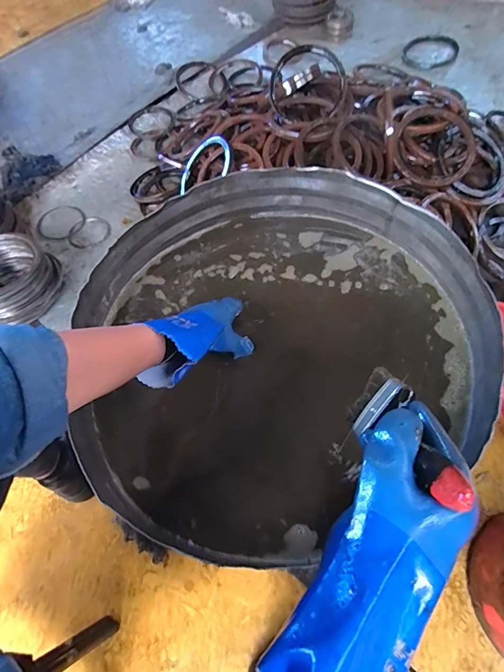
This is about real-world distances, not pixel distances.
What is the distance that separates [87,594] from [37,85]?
5.732 feet

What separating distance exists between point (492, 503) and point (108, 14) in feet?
7.808

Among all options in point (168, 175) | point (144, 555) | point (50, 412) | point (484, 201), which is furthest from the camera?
point (168, 175)

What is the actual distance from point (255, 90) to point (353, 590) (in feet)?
4.687

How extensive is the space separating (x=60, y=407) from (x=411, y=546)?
0.280 metres

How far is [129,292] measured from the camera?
651mm

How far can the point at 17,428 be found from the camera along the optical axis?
0.299 metres

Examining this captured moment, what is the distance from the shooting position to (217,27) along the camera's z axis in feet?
5.358

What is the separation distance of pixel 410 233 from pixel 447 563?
0.502 meters

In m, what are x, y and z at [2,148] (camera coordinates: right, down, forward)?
(-0.854, -0.642, 1.347)

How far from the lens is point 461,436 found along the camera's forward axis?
19.75 inches

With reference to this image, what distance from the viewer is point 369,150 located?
0.957 m

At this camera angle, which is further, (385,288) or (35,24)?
(35,24)

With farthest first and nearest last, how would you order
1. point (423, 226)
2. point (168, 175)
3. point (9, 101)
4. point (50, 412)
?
point (9, 101), point (168, 175), point (423, 226), point (50, 412)

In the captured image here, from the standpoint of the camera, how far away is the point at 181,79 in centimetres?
141.0

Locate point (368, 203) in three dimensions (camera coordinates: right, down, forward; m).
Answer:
(0.188, -0.215, 0.637)

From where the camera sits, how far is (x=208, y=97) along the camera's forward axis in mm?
1339

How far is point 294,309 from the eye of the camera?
0.625m

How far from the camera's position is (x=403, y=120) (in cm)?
95.3

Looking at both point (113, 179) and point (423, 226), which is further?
point (113, 179)

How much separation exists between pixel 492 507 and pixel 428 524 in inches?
23.47

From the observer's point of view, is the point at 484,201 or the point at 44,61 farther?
the point at 44,61

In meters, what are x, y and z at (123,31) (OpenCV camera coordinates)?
(-0.554, -1.310, 1.693)
